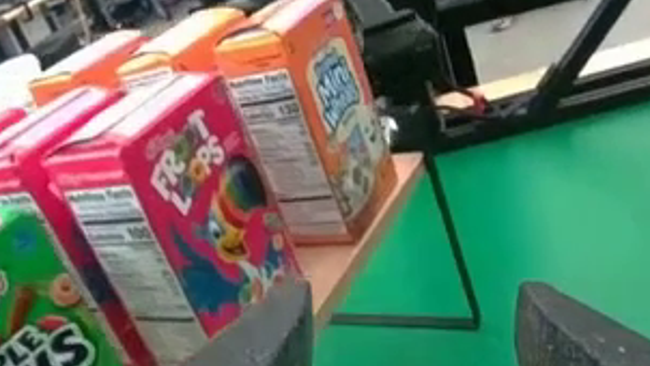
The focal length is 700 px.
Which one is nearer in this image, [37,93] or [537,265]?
[37,93]

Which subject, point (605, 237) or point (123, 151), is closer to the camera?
point (123, 151)

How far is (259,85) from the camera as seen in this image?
343mm

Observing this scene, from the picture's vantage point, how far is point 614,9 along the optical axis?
2.275ft

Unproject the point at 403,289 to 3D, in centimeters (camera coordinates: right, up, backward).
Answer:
(6.6, -8.9, -57.9)

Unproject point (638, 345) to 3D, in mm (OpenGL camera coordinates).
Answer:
(37, -19, -80)

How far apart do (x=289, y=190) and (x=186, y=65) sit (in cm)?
8.6

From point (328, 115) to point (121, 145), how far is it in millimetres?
130

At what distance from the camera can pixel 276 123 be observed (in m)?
0.351

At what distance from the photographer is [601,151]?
0.669m

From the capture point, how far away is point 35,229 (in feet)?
0.752

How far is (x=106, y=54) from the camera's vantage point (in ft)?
1.410

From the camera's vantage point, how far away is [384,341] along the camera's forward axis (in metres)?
0.530

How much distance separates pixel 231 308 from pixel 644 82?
59.5 cm

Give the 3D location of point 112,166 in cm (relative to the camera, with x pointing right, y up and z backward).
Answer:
(-7.7, 0.6, -25.7)

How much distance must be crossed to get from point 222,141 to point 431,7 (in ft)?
2.918

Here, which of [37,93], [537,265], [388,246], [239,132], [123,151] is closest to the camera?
[123,151]

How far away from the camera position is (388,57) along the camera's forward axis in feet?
2.354

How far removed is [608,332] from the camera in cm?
8.3

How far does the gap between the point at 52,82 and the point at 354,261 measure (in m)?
0.209

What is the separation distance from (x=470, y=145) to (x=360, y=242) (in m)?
0.423

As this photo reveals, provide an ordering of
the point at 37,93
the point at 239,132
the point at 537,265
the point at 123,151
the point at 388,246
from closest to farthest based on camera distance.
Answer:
the point at 123,151 → the point at 239,132 → the point at 37,93 → the point at 537,265 → the point at 388,246
